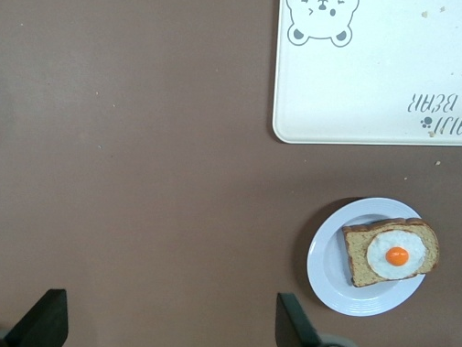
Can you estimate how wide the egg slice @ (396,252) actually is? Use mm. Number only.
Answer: 95
